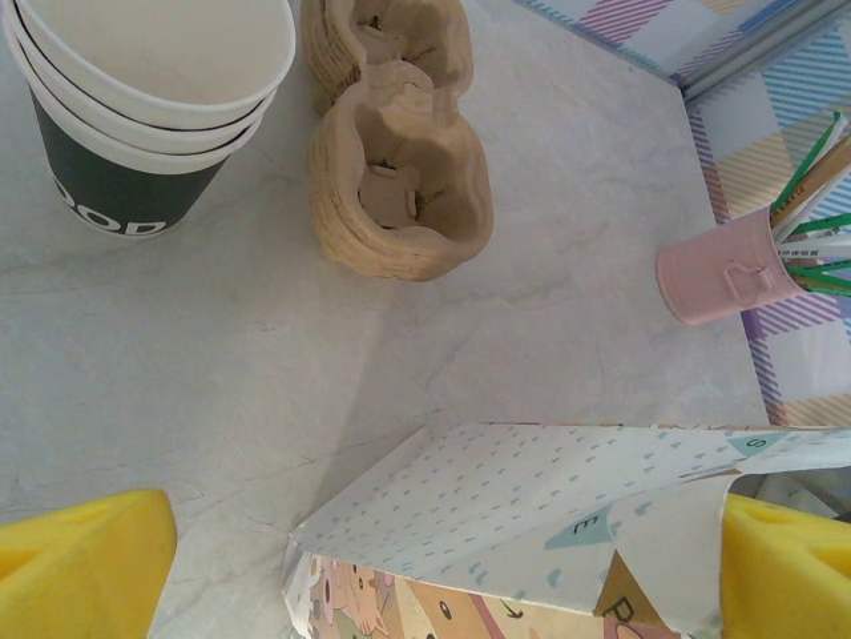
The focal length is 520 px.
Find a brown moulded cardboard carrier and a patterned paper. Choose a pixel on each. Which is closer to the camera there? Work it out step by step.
Brown moulded cardboard carrier: pixel (400, 187), depth ≈ 34.1 cm
Patterned paper: pixel (500, 522), depth ≈ 16.5 cm
Depths: 16.5 < 34.1
Answer: patterned paper
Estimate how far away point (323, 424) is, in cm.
31.1
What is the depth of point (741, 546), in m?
0.074
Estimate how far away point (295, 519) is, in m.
0.287
